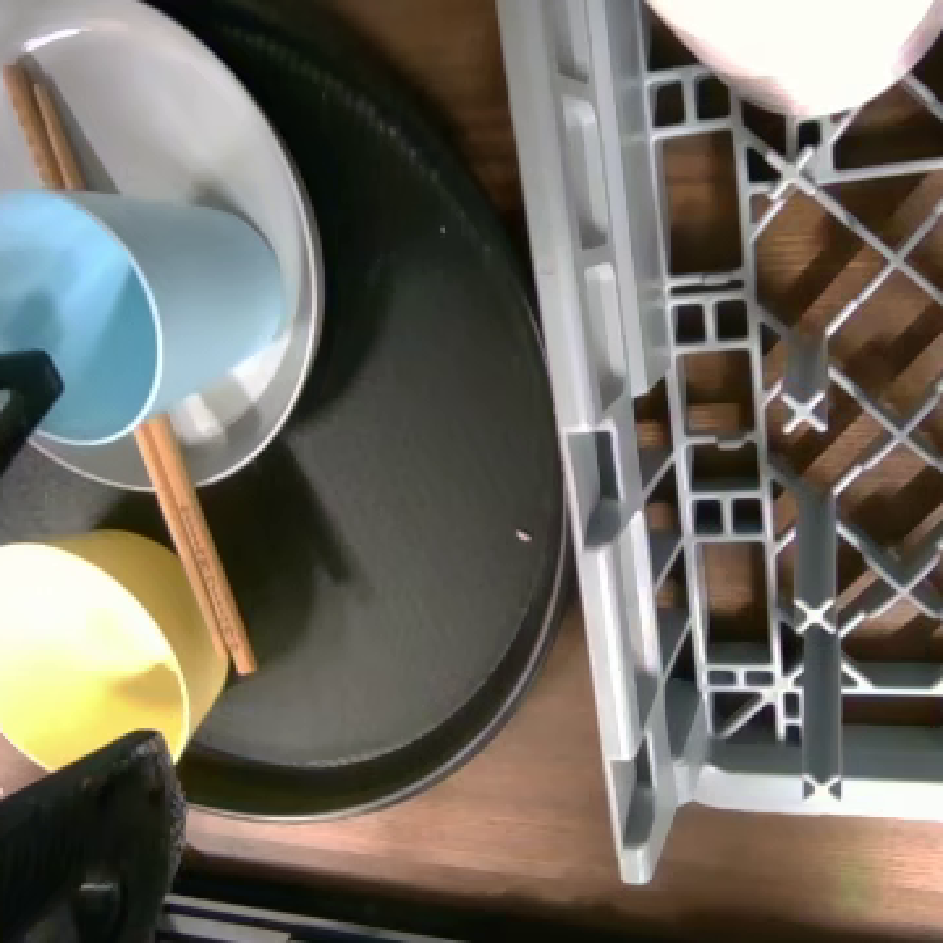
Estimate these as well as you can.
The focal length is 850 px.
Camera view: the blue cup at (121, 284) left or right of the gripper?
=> Left.
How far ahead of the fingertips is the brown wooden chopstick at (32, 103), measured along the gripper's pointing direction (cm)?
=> 27.7 cm.
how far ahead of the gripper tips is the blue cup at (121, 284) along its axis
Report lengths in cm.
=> 18.5 cm.
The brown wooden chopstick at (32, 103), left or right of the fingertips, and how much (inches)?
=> Left by 8.3 in.
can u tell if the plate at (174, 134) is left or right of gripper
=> Left.
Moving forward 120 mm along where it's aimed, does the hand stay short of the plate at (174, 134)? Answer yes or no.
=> Yes.
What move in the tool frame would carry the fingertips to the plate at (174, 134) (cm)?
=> Left by 15.5 cm, up by 5.4 cm, forward by 26.7 cm.
